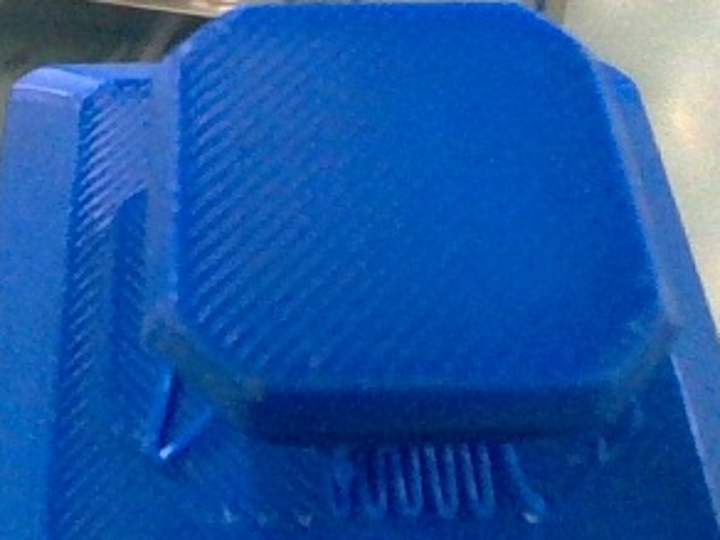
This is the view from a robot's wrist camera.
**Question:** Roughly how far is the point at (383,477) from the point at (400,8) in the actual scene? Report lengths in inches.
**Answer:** about 1.3 inches

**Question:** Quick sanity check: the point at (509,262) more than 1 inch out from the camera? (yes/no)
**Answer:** yes

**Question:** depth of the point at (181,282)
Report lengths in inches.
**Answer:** about 2.4 inches

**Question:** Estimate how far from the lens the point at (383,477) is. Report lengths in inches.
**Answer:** about 2.5 inches

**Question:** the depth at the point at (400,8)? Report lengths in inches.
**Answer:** about 2.8 inches

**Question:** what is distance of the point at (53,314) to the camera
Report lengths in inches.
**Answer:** about 2.7 inches

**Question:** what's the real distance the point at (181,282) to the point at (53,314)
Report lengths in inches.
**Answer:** about 0.5 inches

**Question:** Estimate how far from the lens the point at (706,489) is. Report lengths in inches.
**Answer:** about 2.7 inches

